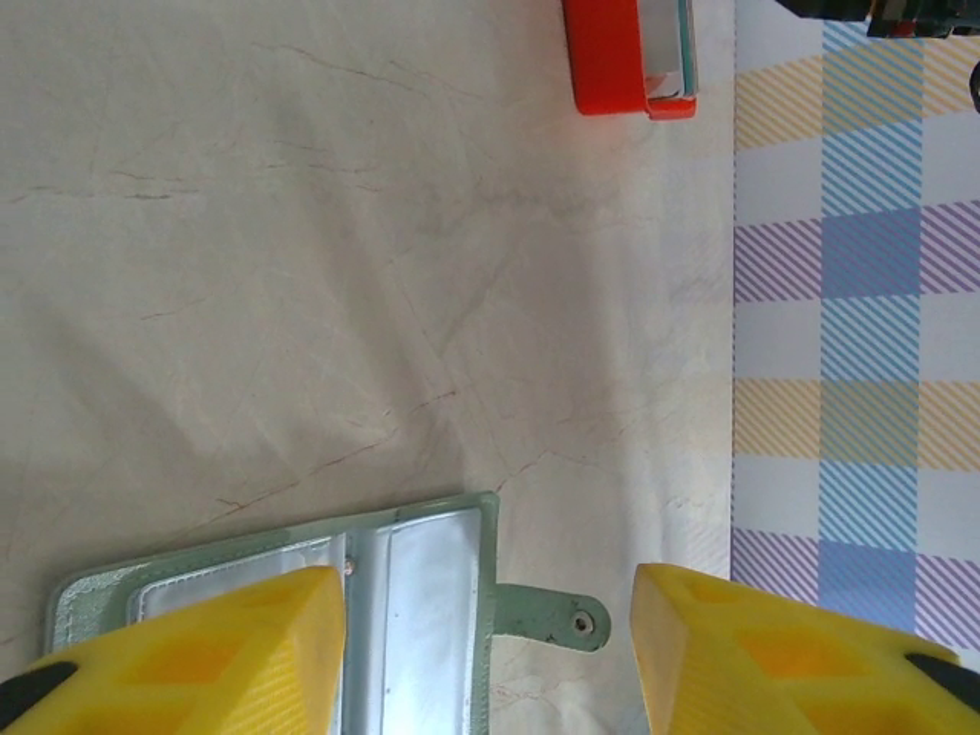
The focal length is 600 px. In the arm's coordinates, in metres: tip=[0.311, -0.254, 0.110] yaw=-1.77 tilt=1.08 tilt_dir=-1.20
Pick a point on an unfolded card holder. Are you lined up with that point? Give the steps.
Unfolded card holder: pixel (421, 590)
Spot straight below the gripper: (164, 528)
Error right in the image ≈ 0.085 m
Error up in the image ≈ -0.035 m
Image right, in the arm's axes = (cos(yaw), sin(yaw)) = (cos(-1.77), sin(-1.77)) = (-0.198, -0.980)
Image up, in the arm's axes = (-sin(yaw), cos(yaw)) = (0.980, -0.198)
Move = error right * image right + error up * image up = 0.085 * (-0.198, -0.980) + (-0.035) * (0.980, -0.198) = (-0.051, -0.076) m
Target = tip + move = (0.311, -0.254) + (-0.051, -0.076) = (0.260, -0.330) m
Length of the move = sqrt((-0.051)^2 + (-0.076)^2) = 0.092 m
Lined up (within 0.02 m)? 0.092 >= 0.02, so no
